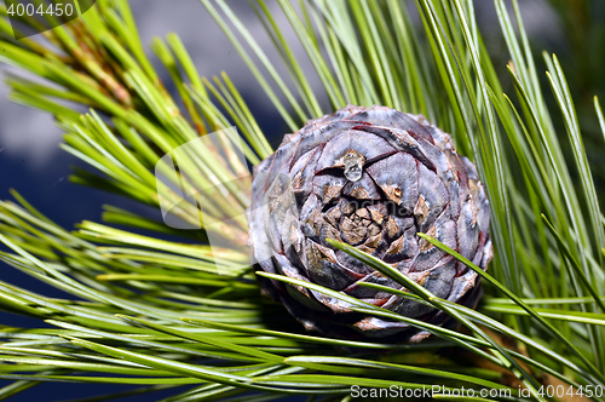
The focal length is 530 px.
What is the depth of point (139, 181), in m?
0.15
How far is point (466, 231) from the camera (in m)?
0.11
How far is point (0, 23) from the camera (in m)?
0.15
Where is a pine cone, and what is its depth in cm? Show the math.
Position in the image: (370, 217)
Edge pixels: (249, 212), (487, 224)
Size in pixels = sqrt((487 - 249)^2 + (224 - 212)^2) = 238 px
Physical size ≈ 5.0 cm
Depth = focal length * physical size / size in pixels = 530 * 5.0 / 238 = 11.1 cm
